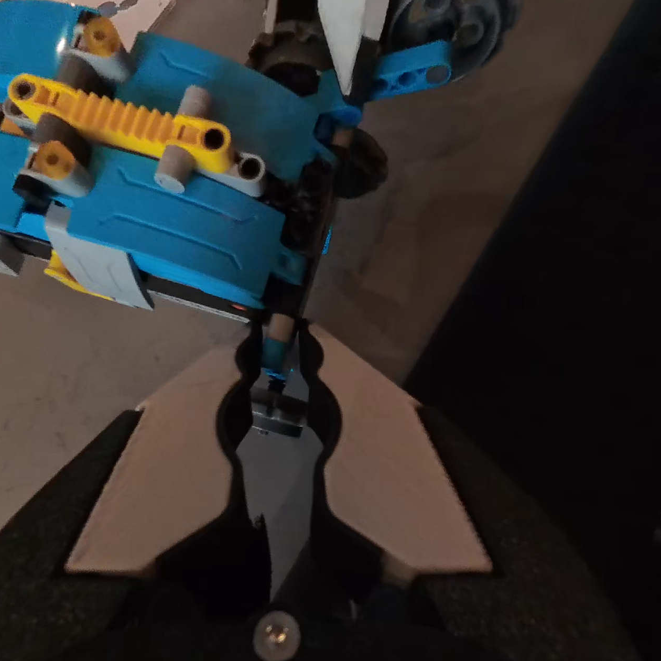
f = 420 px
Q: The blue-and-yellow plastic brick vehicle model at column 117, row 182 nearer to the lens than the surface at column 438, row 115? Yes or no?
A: Yes.
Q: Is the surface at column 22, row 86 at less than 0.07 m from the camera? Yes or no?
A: No.
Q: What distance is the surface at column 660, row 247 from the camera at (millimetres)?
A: I'd say 203 mm.
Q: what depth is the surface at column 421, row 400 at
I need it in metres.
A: 0.180 m.
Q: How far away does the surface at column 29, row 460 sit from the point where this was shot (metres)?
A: 0.197 m or so.
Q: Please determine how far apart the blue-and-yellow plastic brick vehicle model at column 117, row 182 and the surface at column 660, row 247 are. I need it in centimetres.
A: Somewhere around 21.7 cm.
